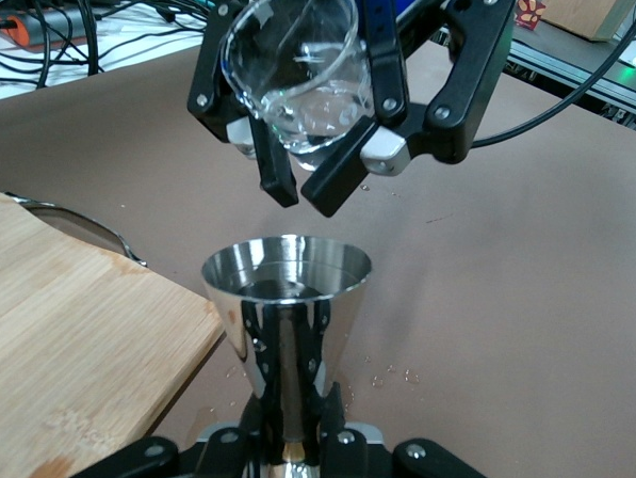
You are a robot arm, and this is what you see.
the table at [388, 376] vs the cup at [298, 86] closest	cup
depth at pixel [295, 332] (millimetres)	96
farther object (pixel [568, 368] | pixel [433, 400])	pixel [568, 368]
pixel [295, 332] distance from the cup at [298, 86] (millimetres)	104
